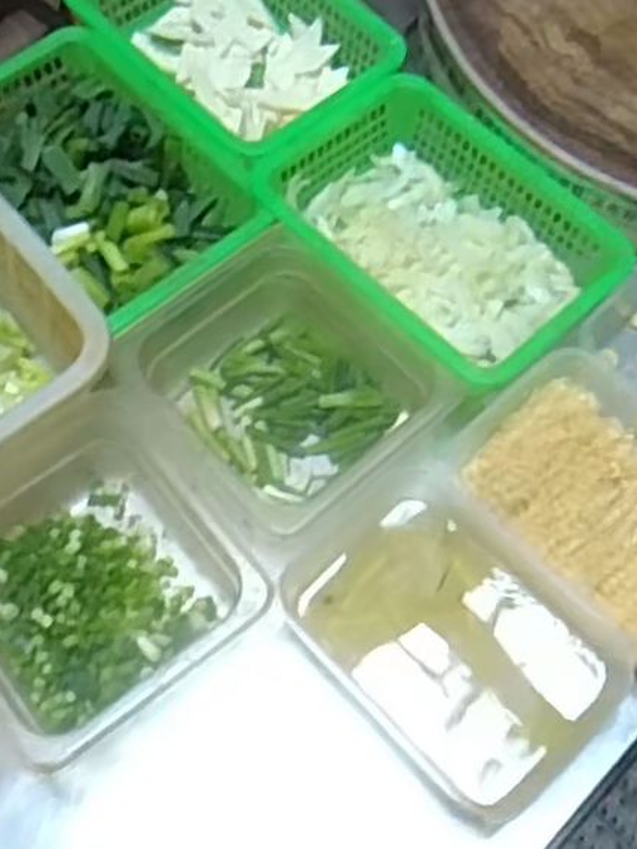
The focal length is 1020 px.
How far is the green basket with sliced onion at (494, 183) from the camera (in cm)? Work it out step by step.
Edge pixels: (321, 119), (566, 335)
Actual size ≈ 21.8 cm
Size in pixels = √((566 - 321)² + (335 - 119)²) = 327 px
Distance = focal length · actual size / size in pixels = 1020 · 21.8 / 327 = 68.0 cm
